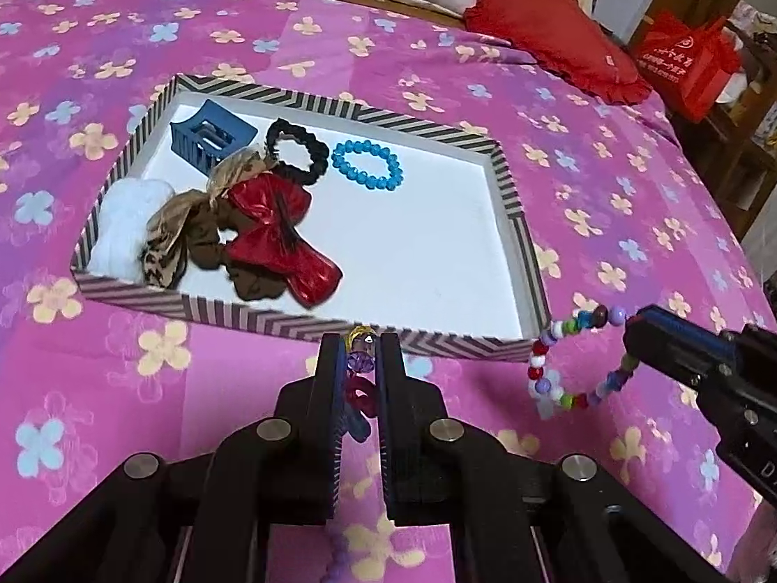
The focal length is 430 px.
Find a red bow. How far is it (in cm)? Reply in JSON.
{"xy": [270, 200], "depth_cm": 30.2}
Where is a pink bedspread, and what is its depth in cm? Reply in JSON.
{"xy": [19, 382], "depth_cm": 19.6}
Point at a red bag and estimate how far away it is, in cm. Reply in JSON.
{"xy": [685, 64], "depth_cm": 94.4}
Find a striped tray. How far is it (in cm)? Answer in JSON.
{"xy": [170, 304], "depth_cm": 24.0}
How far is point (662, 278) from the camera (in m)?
0.42
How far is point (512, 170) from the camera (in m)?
0.46
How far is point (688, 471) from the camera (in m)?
0.27
